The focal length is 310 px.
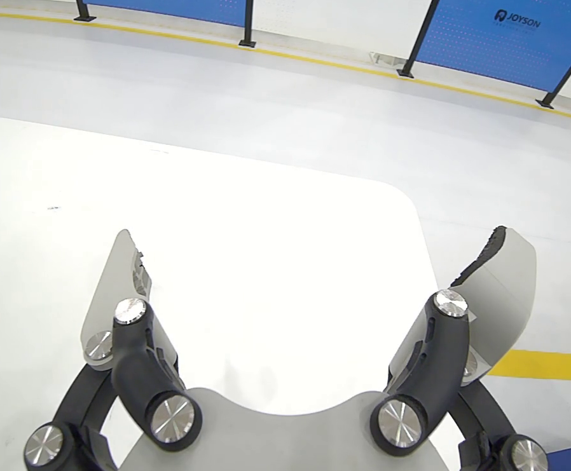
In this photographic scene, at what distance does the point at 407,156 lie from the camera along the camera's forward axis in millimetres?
1699

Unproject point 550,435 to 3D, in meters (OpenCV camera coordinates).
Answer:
(0.843, 0.644, 0.918)

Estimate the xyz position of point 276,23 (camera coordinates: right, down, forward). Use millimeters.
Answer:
(-105, -1656, 2284)

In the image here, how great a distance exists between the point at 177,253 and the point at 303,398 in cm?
18.7

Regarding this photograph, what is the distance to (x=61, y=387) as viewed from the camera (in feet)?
0.784

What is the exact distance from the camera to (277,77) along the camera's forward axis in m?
2.120

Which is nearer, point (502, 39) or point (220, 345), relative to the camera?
point (220, 345)

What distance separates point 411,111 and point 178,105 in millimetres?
1531

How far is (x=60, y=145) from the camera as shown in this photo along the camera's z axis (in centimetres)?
41.0

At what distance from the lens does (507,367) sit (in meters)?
1.050

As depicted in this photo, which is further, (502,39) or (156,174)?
(502,39)

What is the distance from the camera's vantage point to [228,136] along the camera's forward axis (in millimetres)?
1592

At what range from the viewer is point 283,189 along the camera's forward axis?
40.7 cm

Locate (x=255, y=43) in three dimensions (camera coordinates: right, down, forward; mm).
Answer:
(-279, -1531, 2366)

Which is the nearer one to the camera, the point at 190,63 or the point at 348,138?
the point at 348,138

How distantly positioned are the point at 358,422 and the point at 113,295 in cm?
8.2

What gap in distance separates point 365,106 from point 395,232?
1.878 metres

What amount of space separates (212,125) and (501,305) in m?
1.727

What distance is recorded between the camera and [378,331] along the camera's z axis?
0.294 metres

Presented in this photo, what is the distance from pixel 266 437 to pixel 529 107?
3439 mm

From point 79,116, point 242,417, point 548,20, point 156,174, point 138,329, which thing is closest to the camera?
point 242,417

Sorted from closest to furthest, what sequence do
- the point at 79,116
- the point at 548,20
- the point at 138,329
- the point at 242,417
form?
the point at 242,417 < the point at 138,329 < the point at 79,116 < the point at 548,20

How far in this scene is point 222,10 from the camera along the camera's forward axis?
2274mm
